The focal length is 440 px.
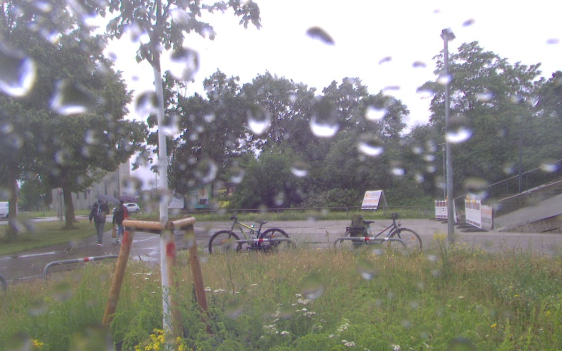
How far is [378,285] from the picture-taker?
558 cm

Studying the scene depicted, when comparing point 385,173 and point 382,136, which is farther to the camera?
point 382,136

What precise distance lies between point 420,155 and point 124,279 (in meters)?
39.3

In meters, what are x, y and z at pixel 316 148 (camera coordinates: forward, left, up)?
(48.14, -3.83, 2.78)

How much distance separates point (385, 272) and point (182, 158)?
5021 centimetres

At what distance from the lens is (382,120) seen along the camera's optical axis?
44642 millimetres

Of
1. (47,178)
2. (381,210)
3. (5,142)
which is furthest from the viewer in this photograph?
(381,210)

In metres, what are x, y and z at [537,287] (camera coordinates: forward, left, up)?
(5.00, -2.96, -1.24)

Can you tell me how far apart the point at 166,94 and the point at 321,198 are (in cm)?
3792

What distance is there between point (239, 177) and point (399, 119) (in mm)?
16961

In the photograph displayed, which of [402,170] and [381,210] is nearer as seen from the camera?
[381,210]

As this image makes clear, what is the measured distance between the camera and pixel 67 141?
684 inches

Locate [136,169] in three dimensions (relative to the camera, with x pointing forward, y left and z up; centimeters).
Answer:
(4916, 1613, 64)

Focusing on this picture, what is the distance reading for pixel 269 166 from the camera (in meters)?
41.2

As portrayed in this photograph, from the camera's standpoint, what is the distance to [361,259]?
7144mm

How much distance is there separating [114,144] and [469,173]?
104 feet

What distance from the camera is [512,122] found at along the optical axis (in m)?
38.2

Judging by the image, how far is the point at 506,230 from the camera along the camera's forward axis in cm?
1490

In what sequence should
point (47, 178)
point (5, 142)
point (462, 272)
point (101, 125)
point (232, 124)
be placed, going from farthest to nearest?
1. point (232, 124)
2. point (47, 178)
3. point (101, 125)
4. point (5, 142)
5. point (462, 272)

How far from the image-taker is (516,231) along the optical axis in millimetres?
14708

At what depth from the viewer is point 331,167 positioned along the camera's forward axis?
4256cm

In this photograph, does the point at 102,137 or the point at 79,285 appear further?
the point at 102,137

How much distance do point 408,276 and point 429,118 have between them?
40230mm
